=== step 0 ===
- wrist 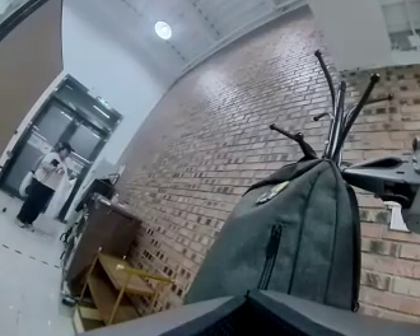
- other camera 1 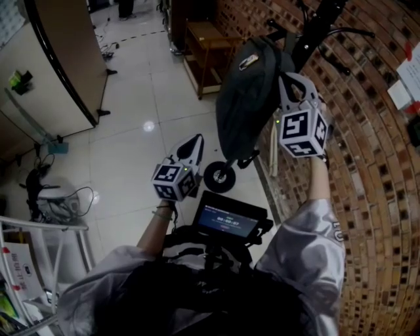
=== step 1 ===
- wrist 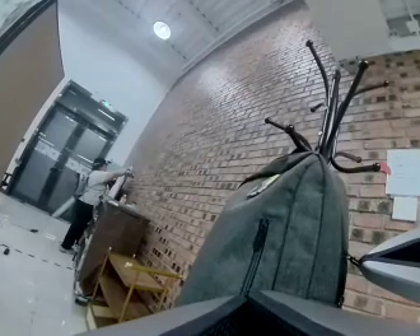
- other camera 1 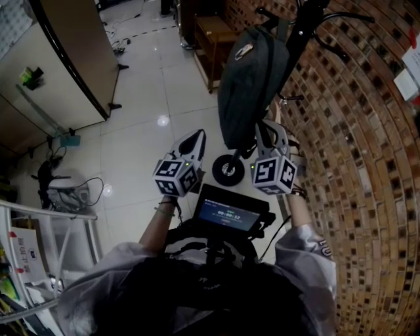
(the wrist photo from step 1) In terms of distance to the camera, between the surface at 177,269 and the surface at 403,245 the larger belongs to the surface at 177,269.
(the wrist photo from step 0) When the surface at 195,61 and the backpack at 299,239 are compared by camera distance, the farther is the surface at 195,61.
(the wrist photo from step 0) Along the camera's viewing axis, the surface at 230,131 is 5 feet out.
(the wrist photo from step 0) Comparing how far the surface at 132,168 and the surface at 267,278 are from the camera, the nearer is the surface at 267,278.
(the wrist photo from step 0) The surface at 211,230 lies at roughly 4 feet from the camera.
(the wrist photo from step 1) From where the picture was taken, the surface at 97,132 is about 15 feet away.
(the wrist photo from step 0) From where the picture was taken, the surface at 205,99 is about 9 feet away.
